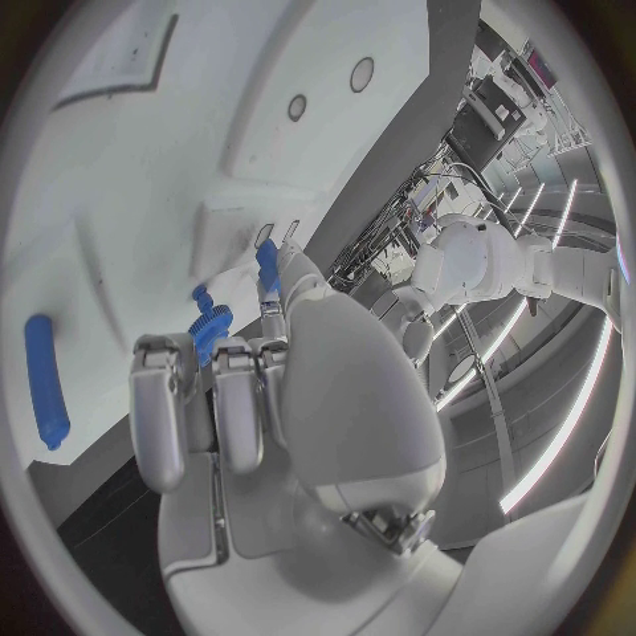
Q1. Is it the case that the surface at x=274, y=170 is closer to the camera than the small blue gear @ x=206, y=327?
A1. yep

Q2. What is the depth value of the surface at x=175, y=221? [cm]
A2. 7.5 cm

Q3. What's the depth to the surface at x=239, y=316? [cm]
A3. 25.4 cm

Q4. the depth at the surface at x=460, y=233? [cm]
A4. 17.2 cm

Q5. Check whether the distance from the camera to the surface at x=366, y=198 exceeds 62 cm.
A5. nope

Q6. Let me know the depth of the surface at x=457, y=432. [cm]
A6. 229.2 cm

